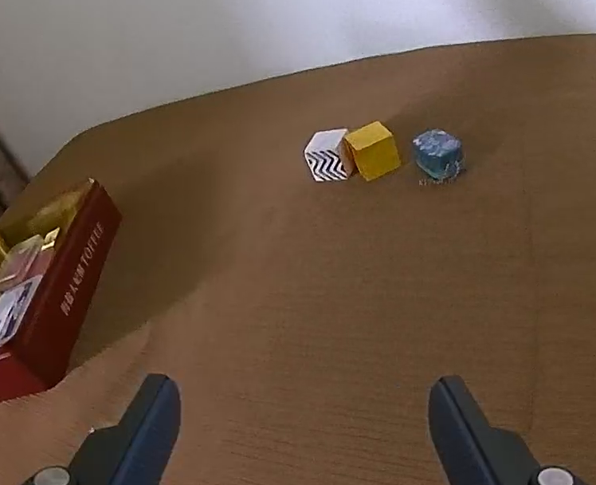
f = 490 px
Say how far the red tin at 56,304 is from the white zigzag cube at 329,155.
Roughly 25.3 cm.

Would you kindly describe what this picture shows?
The picture shows a brown surface with three small block-like objects near the far side, an open box at the left, and two dark gripper fingers at the bottom.

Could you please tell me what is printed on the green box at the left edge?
The box at the left edge is actually red, and the word "TOFFEE" appears to be printed on its side in pale letters.

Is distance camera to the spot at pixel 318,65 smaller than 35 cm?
no

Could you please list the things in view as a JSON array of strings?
["white block with black zigzags", "yellow block", "blue block-like object", "open red box with items inside", "brown surface", "pale wall or backdrop", "two dark gripper fingers"]

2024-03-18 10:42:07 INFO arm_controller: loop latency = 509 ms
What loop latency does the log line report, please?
The log line reports a loop latency of 509 ms.

